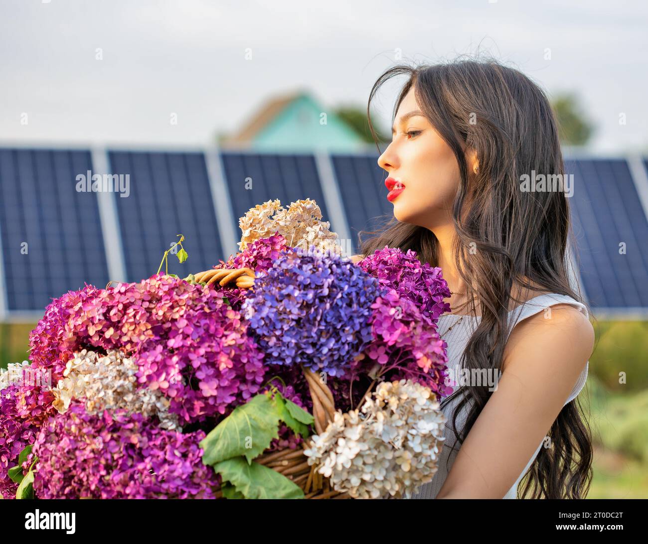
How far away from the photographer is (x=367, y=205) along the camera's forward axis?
966cm

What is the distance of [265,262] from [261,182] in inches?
319

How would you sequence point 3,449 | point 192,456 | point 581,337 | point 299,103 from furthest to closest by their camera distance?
point 299,103, point 581,337, point 3,449, point 192,456

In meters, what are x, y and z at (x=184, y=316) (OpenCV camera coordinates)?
(-0.31, 0.10, 1.64)

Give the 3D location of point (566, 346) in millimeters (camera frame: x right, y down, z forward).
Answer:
(718, 222, 2230)

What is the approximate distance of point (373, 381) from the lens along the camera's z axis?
1.67 metres

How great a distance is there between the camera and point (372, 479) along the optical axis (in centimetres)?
151

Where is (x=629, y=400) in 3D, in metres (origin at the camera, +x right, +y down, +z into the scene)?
(4.15, 1.75, 10.25)

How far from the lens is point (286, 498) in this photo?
1515 mm

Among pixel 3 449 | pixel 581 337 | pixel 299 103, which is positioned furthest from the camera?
pixel 299 103

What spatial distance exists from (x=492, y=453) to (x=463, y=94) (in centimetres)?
120

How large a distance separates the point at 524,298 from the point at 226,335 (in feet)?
3.88

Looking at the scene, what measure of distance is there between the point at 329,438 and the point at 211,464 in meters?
0.25

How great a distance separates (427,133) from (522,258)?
521mm

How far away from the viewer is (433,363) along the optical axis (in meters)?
1.68

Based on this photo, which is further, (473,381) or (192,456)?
(473,381)

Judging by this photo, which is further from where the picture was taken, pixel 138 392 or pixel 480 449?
pixel 480 449

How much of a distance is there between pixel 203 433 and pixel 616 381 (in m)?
10.2

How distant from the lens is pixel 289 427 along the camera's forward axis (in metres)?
1.59

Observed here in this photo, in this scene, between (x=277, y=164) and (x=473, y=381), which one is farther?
(x=277, y=164)

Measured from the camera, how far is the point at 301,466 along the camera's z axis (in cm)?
160

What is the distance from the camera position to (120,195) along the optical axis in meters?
9.60

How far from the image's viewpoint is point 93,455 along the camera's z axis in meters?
1.54
